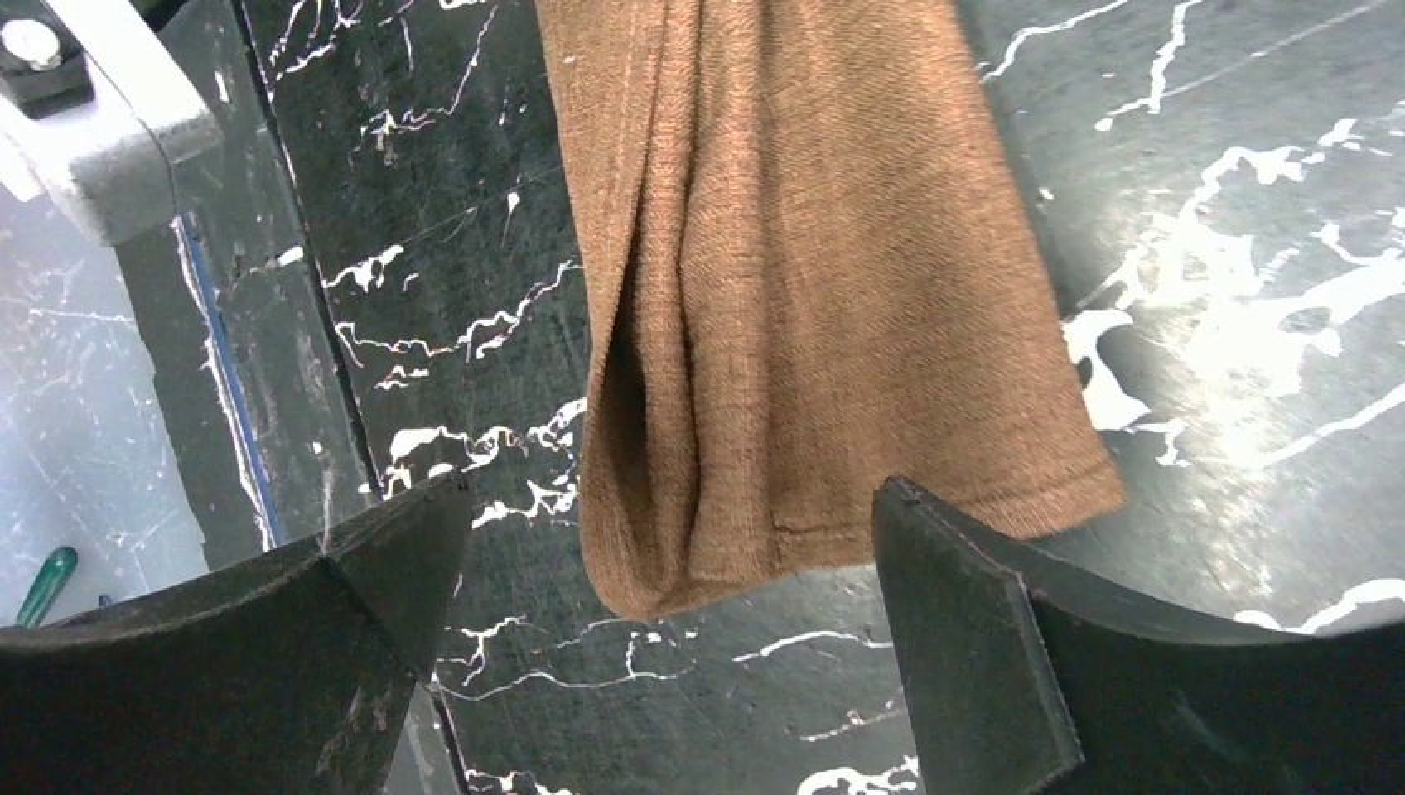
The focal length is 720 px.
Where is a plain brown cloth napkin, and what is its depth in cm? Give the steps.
Location: (832, 355)
Edge pixels: (589, 309), (1045, 271)
Apparent size = sqrt((1045 - 589)^2 + (309 - 271)^2) = 458 px
Real size ≈ 10.7 cm
Depth = focal length * real size / apparent size = 720 * 10.7 / 458 = 16.8 cm
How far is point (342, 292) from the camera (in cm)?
26.8
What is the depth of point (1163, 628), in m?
0.066
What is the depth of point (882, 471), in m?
0.177
